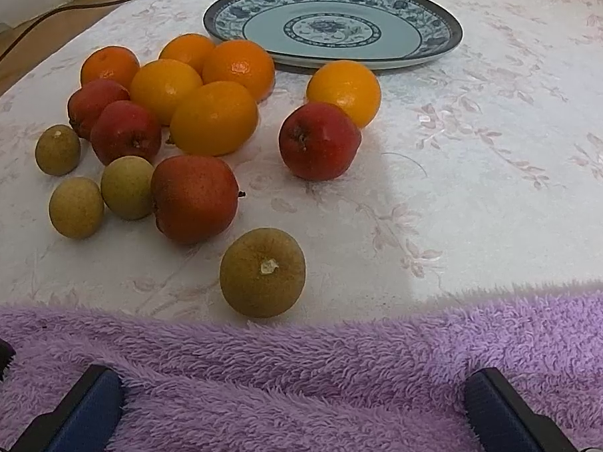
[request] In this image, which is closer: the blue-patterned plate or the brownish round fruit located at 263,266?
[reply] the brownish round fruit
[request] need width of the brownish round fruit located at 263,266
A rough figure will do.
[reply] around 25 millimetres
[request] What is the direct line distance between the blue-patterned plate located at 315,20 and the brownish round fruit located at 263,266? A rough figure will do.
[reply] around 235 millimetres
